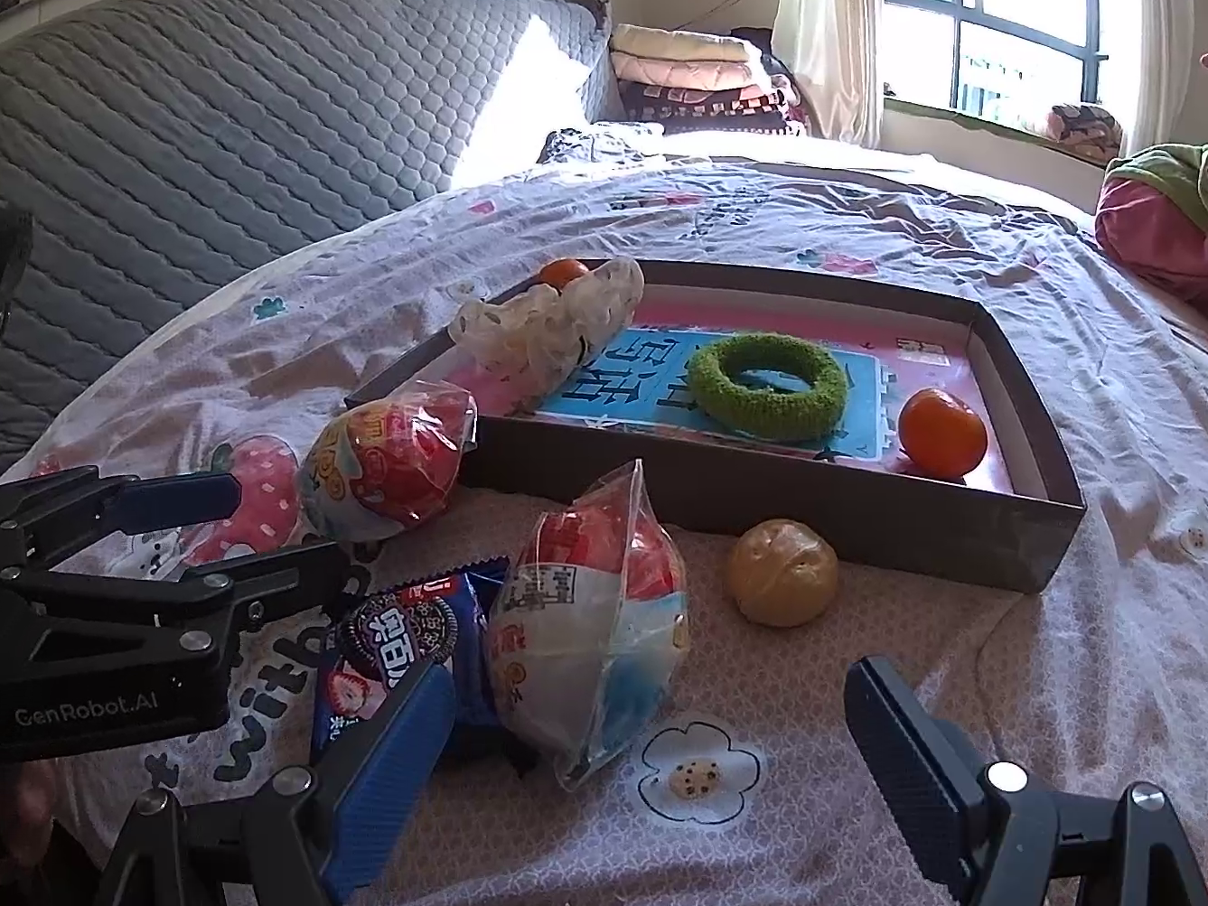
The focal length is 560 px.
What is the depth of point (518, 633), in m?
0.120
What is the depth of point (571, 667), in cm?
11.4
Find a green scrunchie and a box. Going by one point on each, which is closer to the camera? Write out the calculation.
Green scrunchie: at (806, 415), depth ≈ 21.7 cm
Box: at (1007, 537), depth ≈ 15.6 cm
Comparison: 15.6 < 21.7
Closer: box
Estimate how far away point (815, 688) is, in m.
0.148
